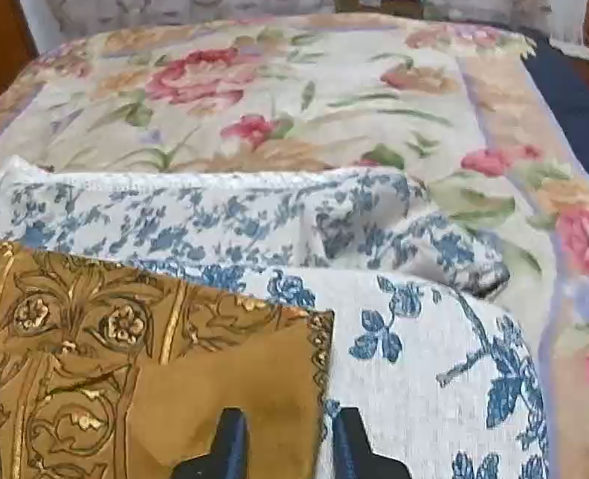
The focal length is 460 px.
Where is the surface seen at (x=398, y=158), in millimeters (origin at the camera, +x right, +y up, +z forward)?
(153, 122, 658)

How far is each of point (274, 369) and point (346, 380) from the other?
0.023 m

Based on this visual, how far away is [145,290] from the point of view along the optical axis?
0.506 ft

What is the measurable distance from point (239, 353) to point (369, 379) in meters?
0.041

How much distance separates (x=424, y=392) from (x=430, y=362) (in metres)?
0.011

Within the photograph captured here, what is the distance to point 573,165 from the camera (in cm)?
63.4

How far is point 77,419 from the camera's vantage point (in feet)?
0.404

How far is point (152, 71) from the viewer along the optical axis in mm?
1020

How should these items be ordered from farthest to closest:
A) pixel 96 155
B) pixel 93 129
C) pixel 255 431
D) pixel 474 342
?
pixel 93 129 > pixel 96 155 > pixel 474 342 > pixel 255 431

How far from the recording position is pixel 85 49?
1.149 meters

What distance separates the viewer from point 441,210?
21.96 inches

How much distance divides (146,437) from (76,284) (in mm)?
69

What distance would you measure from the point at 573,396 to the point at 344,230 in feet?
0.954

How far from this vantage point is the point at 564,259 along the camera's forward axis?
1.614 feet

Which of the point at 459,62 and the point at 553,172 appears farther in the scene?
the point at 459,62

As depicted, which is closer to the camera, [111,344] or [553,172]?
[111,344]

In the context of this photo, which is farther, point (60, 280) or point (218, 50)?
point (218, 50)

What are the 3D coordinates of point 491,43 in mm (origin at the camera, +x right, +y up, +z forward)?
(481, 499, 987)

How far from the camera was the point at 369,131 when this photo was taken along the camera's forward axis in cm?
71.9

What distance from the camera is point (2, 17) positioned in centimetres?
160.6

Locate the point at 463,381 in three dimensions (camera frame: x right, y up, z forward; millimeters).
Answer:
(53, -43, 130)

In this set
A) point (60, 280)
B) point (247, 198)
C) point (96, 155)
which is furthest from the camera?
point (96, 155)
